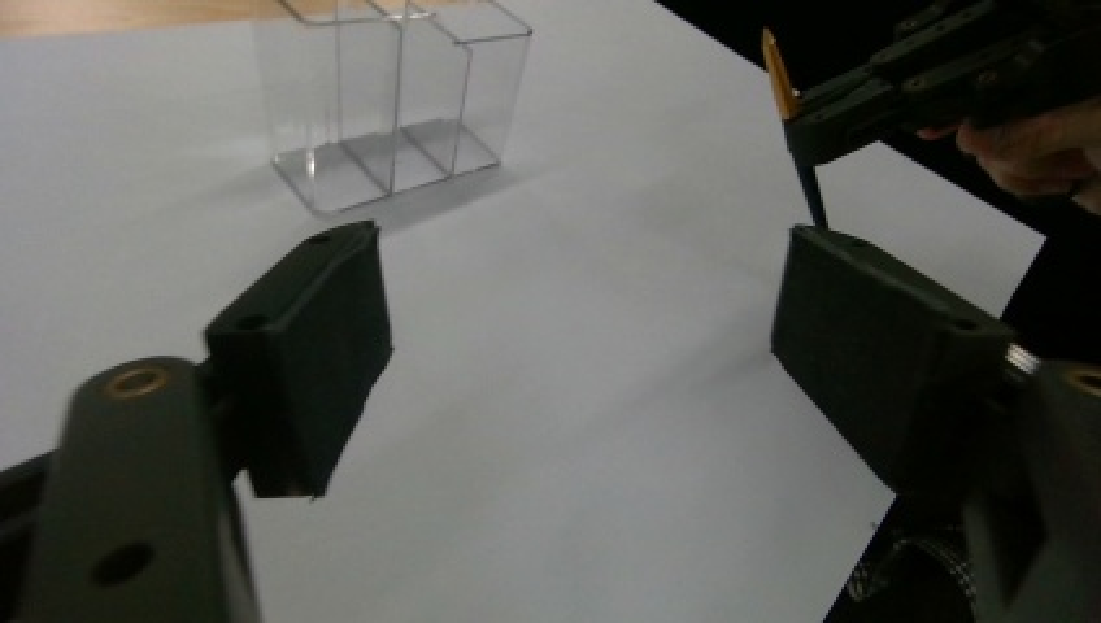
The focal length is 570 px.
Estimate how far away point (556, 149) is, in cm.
39.4
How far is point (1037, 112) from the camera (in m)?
0.212
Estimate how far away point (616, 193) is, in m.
0.376
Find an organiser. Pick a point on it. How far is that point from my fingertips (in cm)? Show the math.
Where the fingertips would meet: pixel (575, 287), depth ~ 10.8 cm
Organiser: pixel (390, 76), depth ~ 25.8 cm
Forward = object depth - fingertip depth = 25.8 - 10.8 = 15.0 cm
Right of the fingertips ~ -7.8 cm
Down from the fingertips ~ -10.4 cm
Total distance = sqrt(forward**2 + right**2 + down**2) = sqrt(15.0**2 + (-7.8)**2 + (-10.4)**2) = 19.8 cm
